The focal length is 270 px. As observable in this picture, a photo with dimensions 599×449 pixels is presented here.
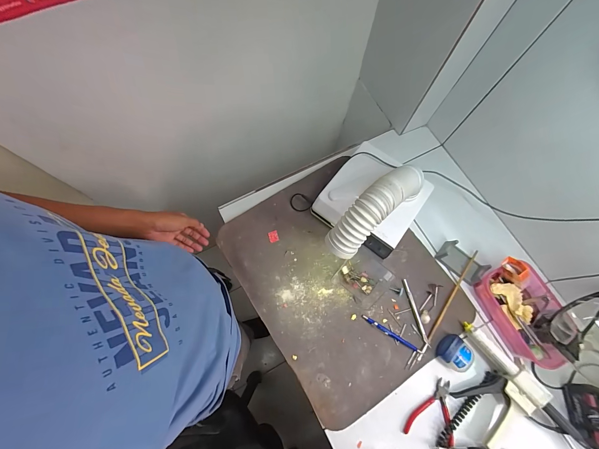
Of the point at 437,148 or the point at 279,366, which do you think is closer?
the point at 437,148

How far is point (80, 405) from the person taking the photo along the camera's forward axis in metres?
0.18

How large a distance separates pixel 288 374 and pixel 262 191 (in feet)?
3.05

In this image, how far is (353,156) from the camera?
0.62 m

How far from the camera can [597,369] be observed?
0.55 m

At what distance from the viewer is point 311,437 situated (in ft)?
3.74

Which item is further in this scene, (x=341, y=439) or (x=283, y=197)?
(x=283, y=197)

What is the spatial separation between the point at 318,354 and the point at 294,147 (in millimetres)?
651

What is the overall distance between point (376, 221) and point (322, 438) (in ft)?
3.67

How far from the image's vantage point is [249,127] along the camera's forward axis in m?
0.85

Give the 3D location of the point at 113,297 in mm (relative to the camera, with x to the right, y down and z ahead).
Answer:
(-169, 67, 250)

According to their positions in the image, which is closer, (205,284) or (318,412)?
(205,284)

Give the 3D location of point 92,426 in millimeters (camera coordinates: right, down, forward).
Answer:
(-135, 132, 179)

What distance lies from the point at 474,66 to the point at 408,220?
32.9 centimetres

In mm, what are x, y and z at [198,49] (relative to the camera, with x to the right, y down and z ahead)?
(-214, -370, 580)

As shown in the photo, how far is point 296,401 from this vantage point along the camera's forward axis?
117.7cm

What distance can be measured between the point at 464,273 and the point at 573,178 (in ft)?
0.98

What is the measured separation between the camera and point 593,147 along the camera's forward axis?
533 millimetres

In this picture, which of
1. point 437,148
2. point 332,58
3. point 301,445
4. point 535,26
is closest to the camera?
point 535,26

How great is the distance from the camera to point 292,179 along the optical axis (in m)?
0.68

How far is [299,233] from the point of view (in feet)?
2.09

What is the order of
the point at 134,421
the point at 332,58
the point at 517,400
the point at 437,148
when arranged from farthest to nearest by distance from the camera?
the point at 437,148 → the point at 332,58 → the point at 517,400 → the point at 134,421

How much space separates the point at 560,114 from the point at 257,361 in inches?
50.90
